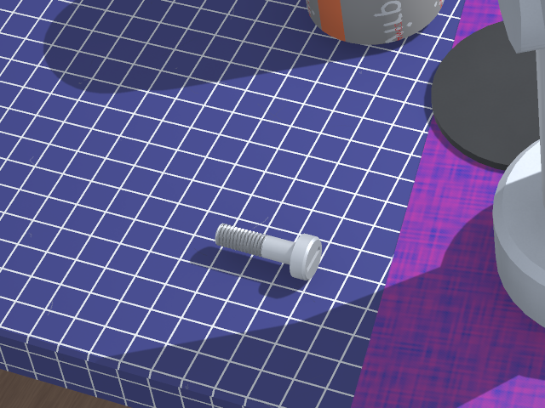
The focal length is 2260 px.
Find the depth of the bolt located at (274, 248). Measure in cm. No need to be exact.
94 cm
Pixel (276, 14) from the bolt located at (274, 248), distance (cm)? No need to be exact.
16 cm
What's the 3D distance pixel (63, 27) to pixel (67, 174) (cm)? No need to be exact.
10 cm
